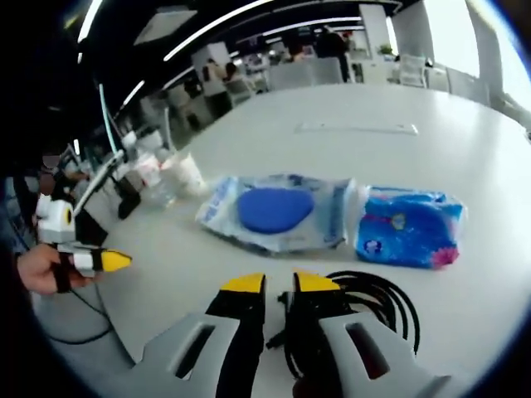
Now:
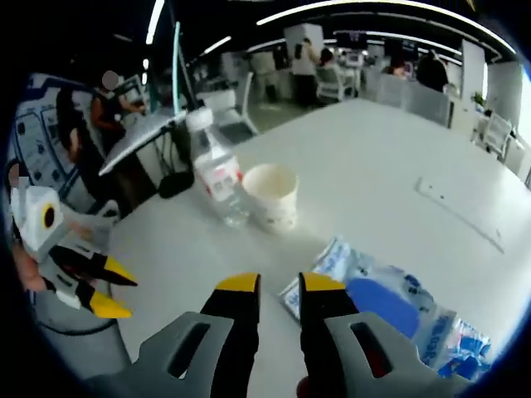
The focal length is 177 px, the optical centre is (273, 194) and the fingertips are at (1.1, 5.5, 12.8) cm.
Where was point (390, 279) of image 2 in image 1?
[275, 184]
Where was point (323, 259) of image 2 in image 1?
[218, 188]
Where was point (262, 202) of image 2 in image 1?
[173, 172]
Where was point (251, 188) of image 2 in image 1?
[166, 168]
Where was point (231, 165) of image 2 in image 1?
[152, 160]
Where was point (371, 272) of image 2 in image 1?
[257, 185]
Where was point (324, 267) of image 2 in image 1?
[220, 193]
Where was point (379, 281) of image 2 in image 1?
[265, 187]
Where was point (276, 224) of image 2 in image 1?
[188, 186]
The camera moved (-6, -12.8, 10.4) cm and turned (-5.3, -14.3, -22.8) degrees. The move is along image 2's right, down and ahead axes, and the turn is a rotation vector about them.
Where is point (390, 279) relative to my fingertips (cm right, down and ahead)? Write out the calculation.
Same point in image 1: (275, 184)
Lens distortion: too large to triangulate
Depth ~ 15.9 cm
Right of the camera ~ 14.0 cm
Down from the camera ~ 10.2 cm
Offset = (right, down, depth) - fingertips = (14.0, 10.2, 15.9) - (1.1, 5.5, 12.8) = (12.9, 4.7, 3.1) cm
Between the fingers? no
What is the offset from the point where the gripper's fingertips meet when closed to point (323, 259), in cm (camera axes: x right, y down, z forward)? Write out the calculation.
Same point in image 1: (218, 188)
Lens distortion: too large to triangulate
Depth ~ 18.1 cm
Right of the camera ~ 5.5 cm
Down from the camera ~ 7.2 cm
Offset = (right, down, depth) - fingertips = (5.5, 7.2, 18.1) - (1.1, 5.5, 12.8) = (4.4, 1.7, 5.3) cm
Between the fingers? no
